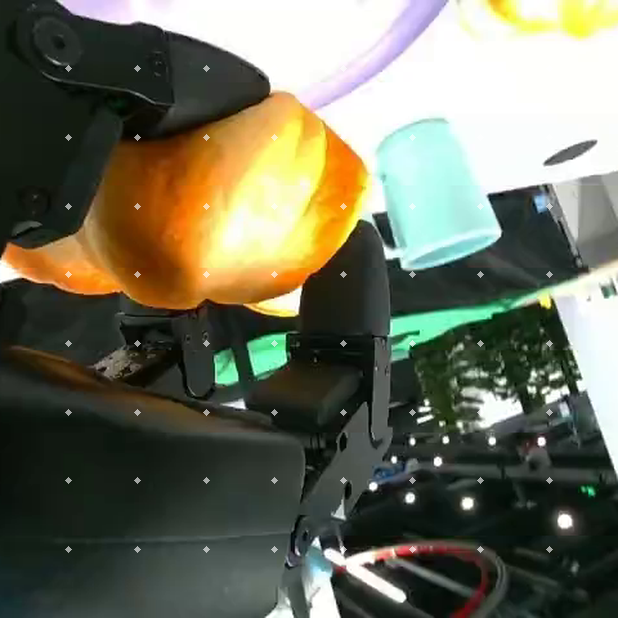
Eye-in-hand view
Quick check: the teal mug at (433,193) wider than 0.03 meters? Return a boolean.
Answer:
True
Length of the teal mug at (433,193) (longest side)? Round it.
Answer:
0.11 meters.
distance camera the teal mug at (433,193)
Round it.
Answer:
0.36 meters.
